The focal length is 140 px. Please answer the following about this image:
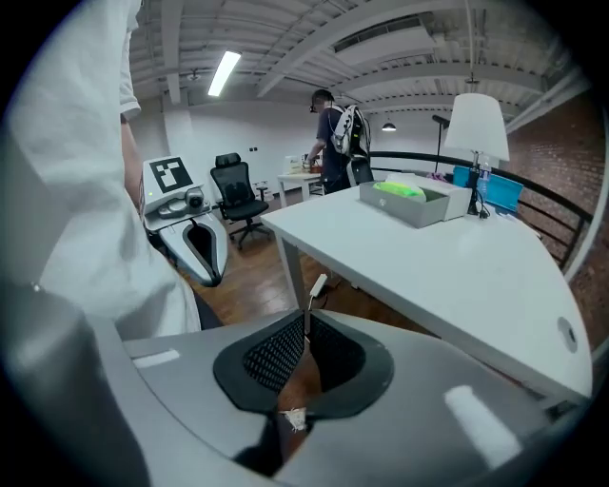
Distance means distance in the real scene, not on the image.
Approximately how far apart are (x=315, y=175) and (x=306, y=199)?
26.0cm

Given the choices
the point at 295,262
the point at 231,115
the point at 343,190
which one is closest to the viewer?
the point at 295,262

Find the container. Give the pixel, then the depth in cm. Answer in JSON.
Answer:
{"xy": [411, 203], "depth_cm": 26.2}

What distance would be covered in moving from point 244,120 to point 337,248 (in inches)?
172.59

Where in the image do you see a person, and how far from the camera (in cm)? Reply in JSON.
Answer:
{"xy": [333, 138], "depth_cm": 104.3}

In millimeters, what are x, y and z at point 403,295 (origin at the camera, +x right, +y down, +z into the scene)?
(120, 67, 150)

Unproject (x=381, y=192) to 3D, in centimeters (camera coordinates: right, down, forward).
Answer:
(20.1, -12.7, 34.6)

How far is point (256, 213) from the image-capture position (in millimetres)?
1655

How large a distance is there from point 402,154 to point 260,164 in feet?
11.00

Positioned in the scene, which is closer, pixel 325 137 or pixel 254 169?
pixel 325 137

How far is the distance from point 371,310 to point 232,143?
166.21 inches

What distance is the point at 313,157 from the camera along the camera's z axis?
1261mm

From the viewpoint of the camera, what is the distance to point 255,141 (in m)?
3.23

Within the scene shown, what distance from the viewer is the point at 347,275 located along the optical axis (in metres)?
0.21

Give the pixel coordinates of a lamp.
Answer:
(476,128)

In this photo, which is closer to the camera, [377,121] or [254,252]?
[254,252]

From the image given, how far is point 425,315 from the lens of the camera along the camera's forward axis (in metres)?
0.13

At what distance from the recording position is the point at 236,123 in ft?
9.25

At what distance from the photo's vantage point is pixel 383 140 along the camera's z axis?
4238mm

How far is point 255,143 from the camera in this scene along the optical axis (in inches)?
128.10
